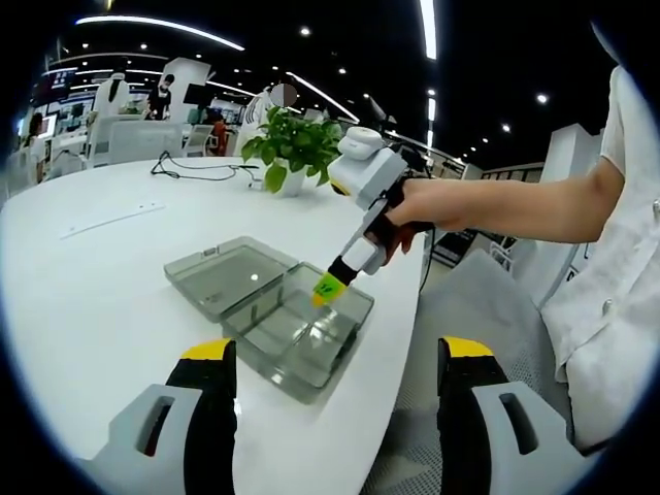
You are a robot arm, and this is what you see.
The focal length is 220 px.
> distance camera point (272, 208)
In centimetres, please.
Approx. 58.9 cm.
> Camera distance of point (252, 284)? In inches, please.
Approx. 10.2 in.
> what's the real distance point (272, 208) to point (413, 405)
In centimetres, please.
Approx. 56.0 cm.
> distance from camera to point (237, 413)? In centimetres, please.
Approx. 13.5 cm.
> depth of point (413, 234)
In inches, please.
Approx. 10.1 in.
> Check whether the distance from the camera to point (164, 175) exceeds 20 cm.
Yes.
